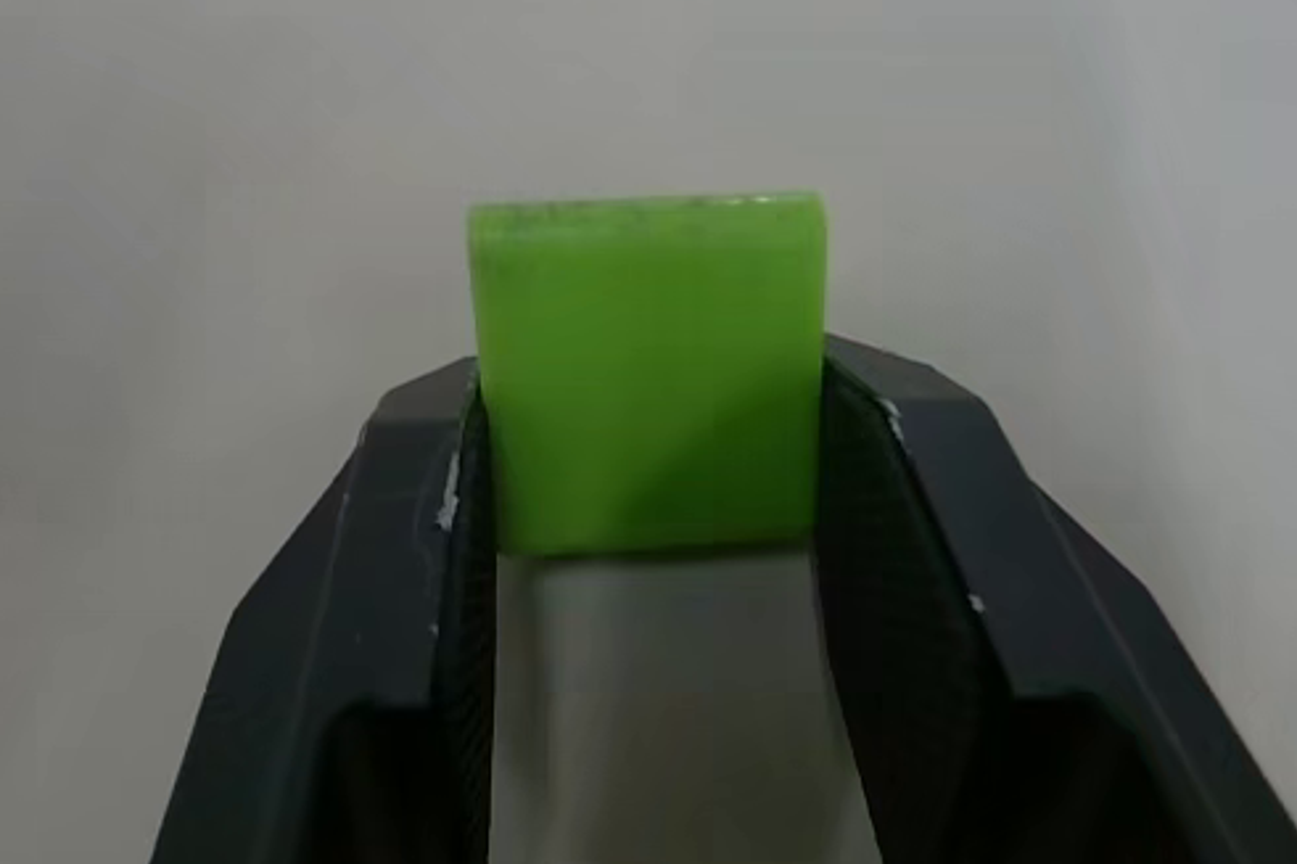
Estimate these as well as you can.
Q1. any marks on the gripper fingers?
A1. Yes, there are a few whitish scuffs or chips along the inner edges of both fingers.

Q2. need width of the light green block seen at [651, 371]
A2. 28 millimeters

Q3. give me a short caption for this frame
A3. A robot gripper holds a green block between its two dark fingers over a plain grey surface.

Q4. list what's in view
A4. A bright green block, two black gripper fingers and a plain grey surface behind them.

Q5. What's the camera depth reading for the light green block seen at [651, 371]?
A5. 86 millimeters

